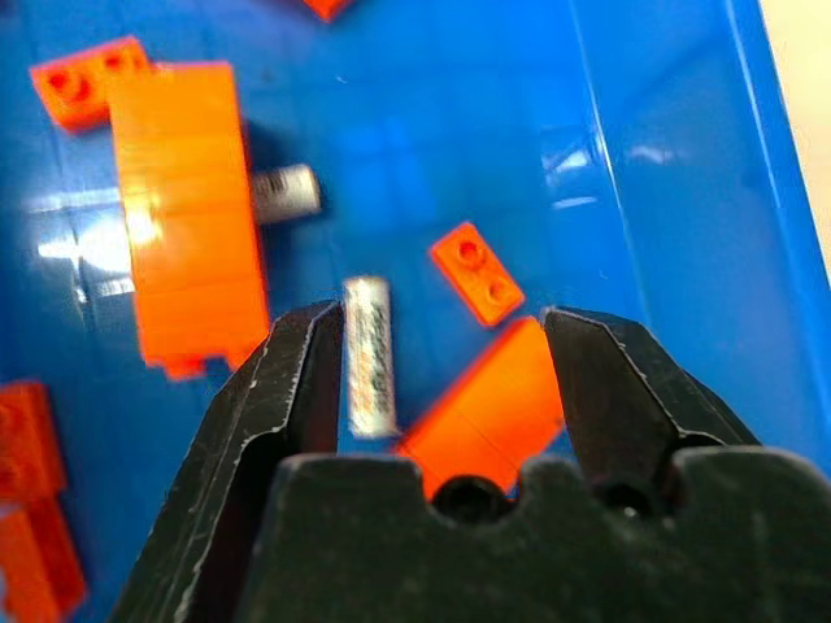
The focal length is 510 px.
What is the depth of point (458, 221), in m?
0.17
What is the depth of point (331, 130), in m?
0.16
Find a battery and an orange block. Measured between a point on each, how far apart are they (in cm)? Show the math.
Battery: at (370, 354), depth ≈ 14.4 cm
Orange block: at (491, 403), depth ≈ 14.4 cm
Offset across the image ≈ 3.7 cm
Depth offset = 14.4 - 14.4 = 0.0 cm
Distance = √(offset across the image² + depth offset²) = √(3.7² + 0.0²) = 3.7 cm
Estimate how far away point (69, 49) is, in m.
0.15
